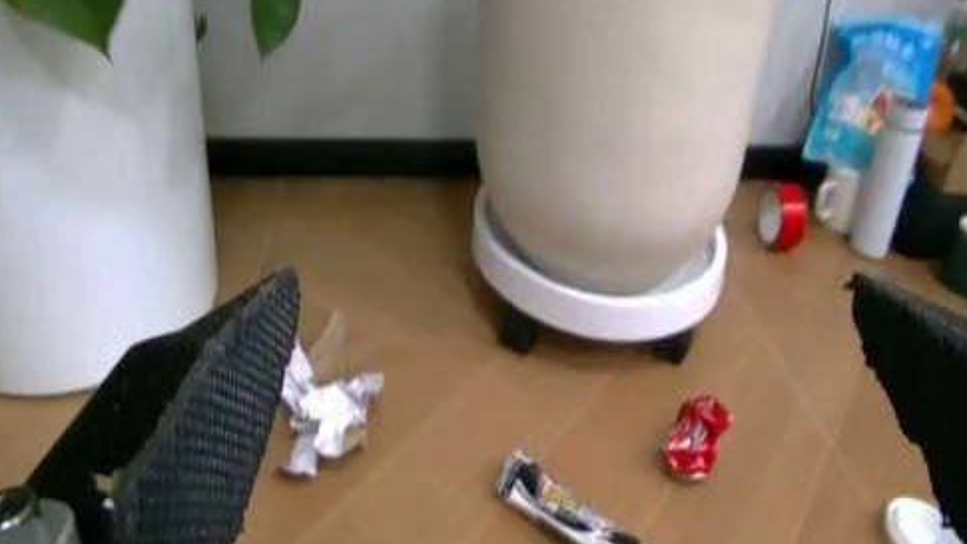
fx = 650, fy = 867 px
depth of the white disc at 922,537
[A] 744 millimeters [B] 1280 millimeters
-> A
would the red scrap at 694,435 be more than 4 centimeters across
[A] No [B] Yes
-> B
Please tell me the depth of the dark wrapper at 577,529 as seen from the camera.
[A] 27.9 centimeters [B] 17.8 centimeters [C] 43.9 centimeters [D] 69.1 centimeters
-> D
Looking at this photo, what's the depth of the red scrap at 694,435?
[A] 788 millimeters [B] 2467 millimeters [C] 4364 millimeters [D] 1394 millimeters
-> A
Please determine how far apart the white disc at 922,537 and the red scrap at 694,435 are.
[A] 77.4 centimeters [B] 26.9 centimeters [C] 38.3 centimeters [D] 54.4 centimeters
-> B
